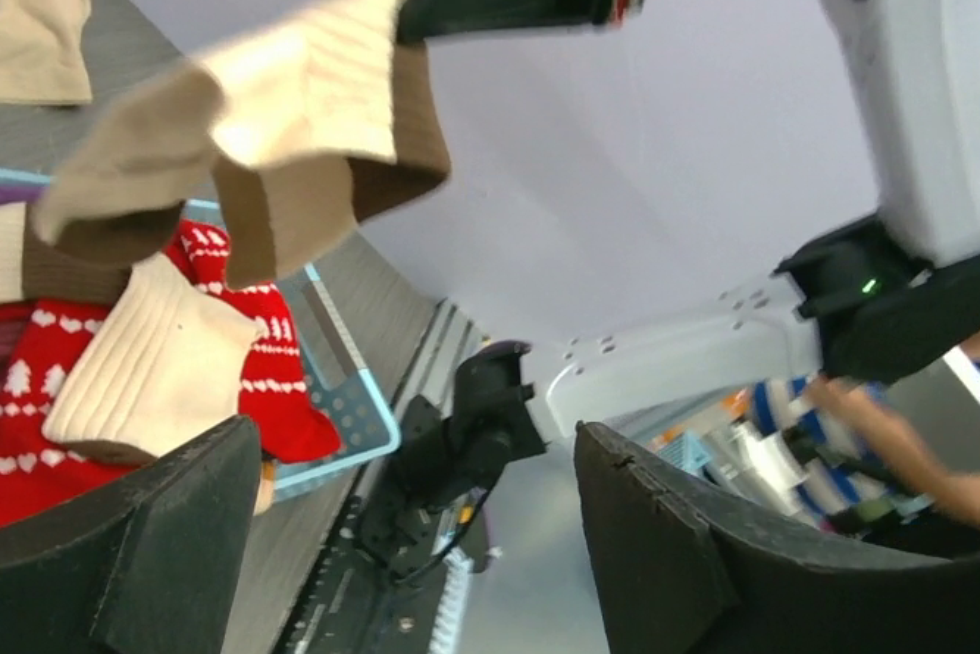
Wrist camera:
- distance from fingertips to the sock at (152, 388)? Tell me briefly.
- 20.0 cm, roughly.
